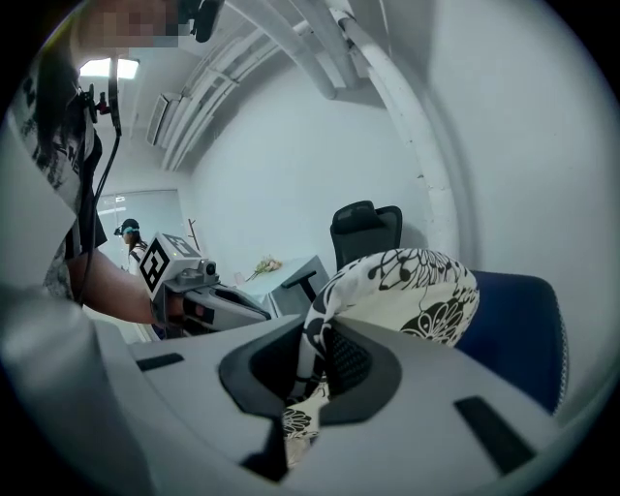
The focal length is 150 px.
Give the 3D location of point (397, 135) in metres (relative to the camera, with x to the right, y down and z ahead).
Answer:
(0.584, -0.752, 0.787)

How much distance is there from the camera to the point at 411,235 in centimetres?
91.4

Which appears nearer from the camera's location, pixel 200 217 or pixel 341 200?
pixel 341 200

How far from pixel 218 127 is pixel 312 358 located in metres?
2.687

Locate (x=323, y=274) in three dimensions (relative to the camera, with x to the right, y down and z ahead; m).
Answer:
(0.089, 0.264, 1.253)

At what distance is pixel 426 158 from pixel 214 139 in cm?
255.5

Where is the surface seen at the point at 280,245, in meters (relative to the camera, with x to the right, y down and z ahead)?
(-0.326, 0.013, 1.454)

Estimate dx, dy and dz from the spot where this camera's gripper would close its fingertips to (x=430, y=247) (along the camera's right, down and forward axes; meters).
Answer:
(0.558, -0.038, 0.471)

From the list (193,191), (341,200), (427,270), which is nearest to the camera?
(427,270)

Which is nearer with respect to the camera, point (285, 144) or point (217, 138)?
point (285, 144)

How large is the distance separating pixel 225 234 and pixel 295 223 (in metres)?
1.214

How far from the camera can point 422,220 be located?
0.857 metres

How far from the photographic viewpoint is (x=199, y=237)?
2.294m

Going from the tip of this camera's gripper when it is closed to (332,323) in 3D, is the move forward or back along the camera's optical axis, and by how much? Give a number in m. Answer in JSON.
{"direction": "back", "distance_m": 0.021}

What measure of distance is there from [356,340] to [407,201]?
108.1cm

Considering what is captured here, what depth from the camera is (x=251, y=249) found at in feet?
5.506

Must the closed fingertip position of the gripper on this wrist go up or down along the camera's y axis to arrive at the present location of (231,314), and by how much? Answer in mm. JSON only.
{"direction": "down", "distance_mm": 25}

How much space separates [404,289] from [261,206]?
155.1 centimetres

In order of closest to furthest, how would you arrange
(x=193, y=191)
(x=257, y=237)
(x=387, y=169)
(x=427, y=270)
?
(x=427, y=270) → (x=387, y=169) → (x=257, y=237) → (x=193, y=191)

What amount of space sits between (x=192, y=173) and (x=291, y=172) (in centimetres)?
229.5

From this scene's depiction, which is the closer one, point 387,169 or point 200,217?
point 387,169

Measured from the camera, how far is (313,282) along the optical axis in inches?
43.86

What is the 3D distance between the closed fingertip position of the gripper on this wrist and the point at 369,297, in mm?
53

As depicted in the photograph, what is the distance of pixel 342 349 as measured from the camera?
0.235ft

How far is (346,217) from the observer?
3.112 feet

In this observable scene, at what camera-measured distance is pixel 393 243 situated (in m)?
0.779

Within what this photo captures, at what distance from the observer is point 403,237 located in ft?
3.087
